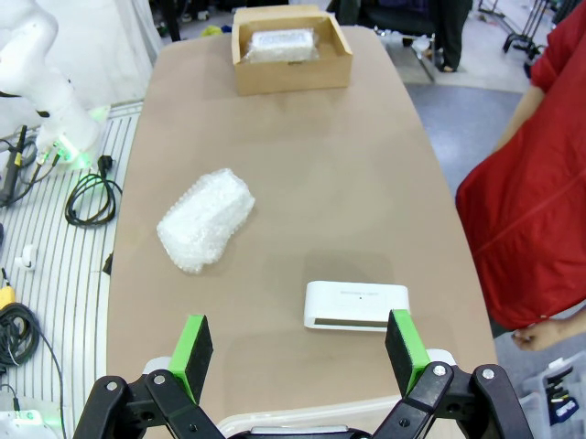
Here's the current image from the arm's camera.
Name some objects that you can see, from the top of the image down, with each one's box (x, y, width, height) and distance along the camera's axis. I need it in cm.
black chair: [328, 0, 108, 82]; 192.9 cm
cardboard box: [232, 5, 121, 90]; 63.6 cm
bubble wrap package: [244, 28, 75, 34]; 67.7 cm
bubble wrap package: [157, 169, 98, 104]; 44.0 cm
white rectangular device: [304, 281, 105, 51]; 40.1 cm
clear plastic bin: [217, 395, 247, 44]; 38.6 cm

